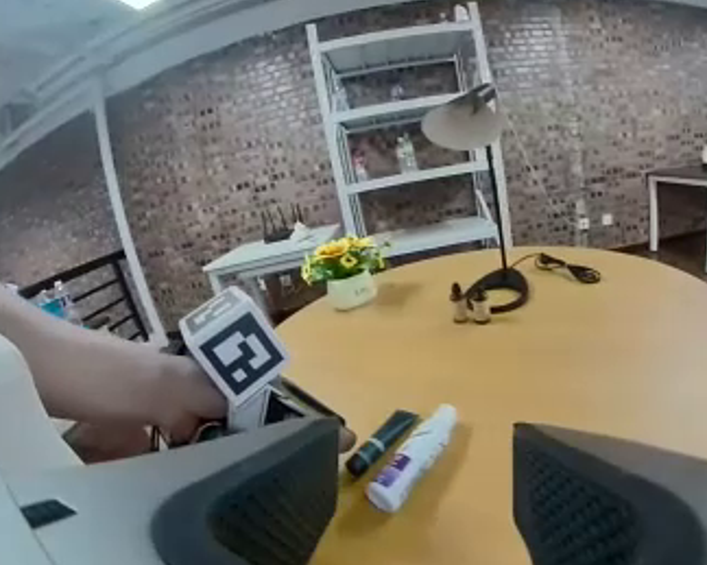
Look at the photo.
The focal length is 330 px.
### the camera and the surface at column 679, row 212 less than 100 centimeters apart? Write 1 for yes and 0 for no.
0

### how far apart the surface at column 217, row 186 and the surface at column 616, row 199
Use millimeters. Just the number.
3504

